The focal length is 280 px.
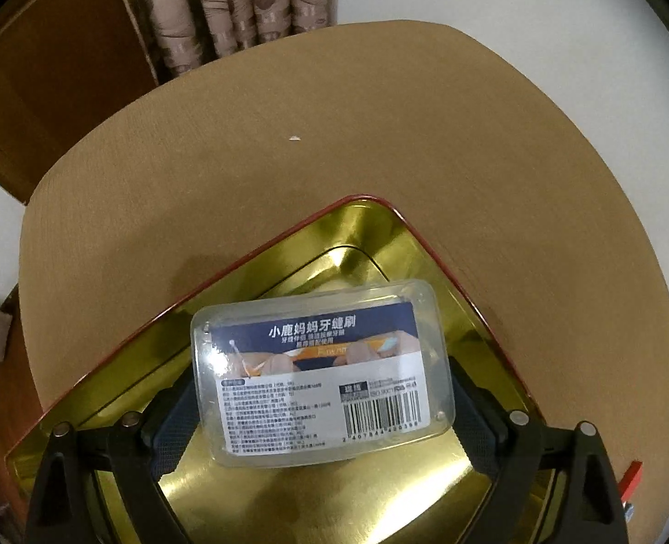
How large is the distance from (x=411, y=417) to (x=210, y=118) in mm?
246

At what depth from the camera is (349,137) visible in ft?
0.632

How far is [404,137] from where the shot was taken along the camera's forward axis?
7.76 inches

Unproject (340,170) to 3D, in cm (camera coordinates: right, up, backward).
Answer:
(0.5, 6.8, -18.1)

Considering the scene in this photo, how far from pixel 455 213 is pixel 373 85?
0.482 feet

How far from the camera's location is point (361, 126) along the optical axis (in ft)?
0.649

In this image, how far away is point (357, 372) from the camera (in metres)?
0.082

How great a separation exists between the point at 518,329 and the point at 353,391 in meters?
0.136

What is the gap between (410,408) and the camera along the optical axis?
3.13 inches

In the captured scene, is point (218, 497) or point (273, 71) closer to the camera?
point (218, 497)

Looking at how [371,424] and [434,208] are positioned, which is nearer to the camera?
[371,424]

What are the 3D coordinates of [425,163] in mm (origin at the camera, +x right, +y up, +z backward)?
(68, 80, -190)

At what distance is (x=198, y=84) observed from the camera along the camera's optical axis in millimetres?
212

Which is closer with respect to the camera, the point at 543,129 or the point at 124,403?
the point at 124,403

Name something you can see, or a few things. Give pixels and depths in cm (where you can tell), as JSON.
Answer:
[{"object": "brown bench", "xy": [373, 129], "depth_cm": 19.7}, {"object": "open tin", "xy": [363, 230]}]

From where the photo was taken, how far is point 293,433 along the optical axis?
7.6cm

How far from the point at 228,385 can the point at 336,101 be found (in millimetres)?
222

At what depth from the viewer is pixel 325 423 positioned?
0.077 metres
